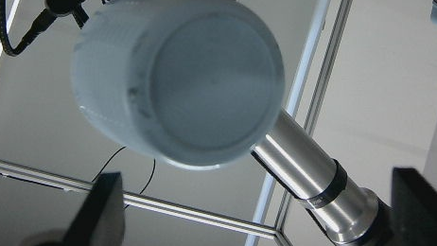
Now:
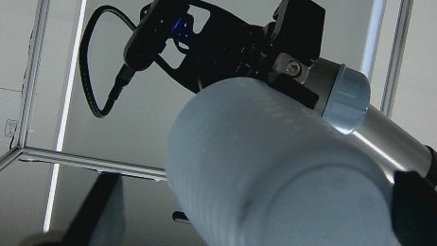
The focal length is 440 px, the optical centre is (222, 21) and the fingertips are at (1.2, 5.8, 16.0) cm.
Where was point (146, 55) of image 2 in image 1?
[68, 1]
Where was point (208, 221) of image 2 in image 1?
[101, 94]
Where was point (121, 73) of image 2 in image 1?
[40, 17]
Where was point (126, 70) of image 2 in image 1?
[46, 14]
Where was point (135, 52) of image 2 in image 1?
out of view
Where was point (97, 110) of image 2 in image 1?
[10, 48]
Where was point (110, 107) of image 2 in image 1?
[23, 47]
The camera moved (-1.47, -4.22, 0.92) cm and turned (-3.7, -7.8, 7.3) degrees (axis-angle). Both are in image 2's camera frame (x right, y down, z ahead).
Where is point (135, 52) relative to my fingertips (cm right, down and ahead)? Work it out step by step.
Match in image 1: out of view, so can't triangulate
Estimated depth ≈ 32.5 cm
Right of the camera = (x - centre x) * depth / focal length = (135 - 222) * 32.5 / 440 = -6.4 cm
Down from the camera = (y - centre y) * depth / focal length = (52 - 21) * 32.5 / 440 = 2.3 cm
Offset = (right, down, depth) - fingertips = (-6.4, 2.3, 32.5) - (1.2, 5.8, 16.0) = (-7.6, -3.5, 16.5) cm
Between the fingers? no
